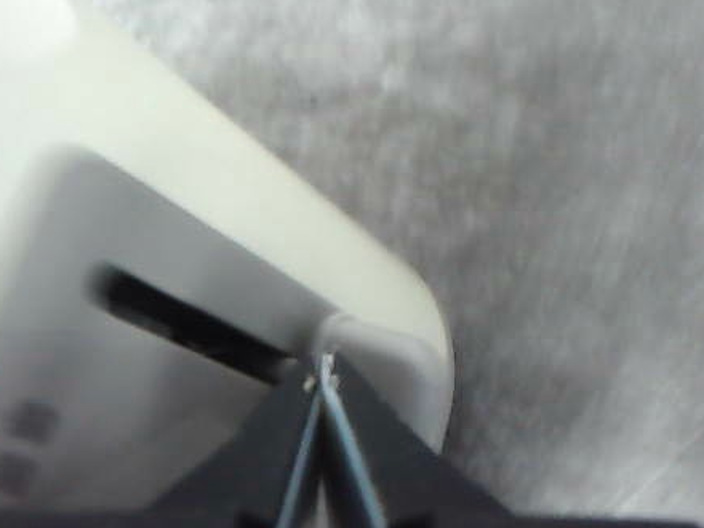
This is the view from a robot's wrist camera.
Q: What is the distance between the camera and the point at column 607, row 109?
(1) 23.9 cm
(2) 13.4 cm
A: 1
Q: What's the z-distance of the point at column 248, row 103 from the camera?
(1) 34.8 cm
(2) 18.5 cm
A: 1
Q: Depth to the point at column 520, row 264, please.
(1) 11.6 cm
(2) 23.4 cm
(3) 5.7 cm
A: 2
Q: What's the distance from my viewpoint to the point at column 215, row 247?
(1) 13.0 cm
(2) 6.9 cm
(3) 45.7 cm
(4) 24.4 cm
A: 1
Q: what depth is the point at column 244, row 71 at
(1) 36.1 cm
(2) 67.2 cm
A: 1
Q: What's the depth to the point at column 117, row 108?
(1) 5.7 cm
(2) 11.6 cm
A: 2
